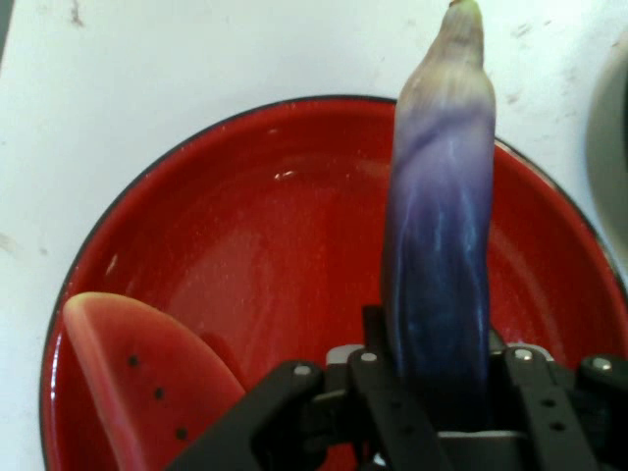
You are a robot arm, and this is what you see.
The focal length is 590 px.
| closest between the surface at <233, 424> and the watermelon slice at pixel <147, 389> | surface at <233, 424> |
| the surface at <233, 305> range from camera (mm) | 280 |
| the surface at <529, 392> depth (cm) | 11.5 |
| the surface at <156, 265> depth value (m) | 0.282 |
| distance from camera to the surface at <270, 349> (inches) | 10.8 |
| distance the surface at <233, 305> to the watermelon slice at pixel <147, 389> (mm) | 75 |
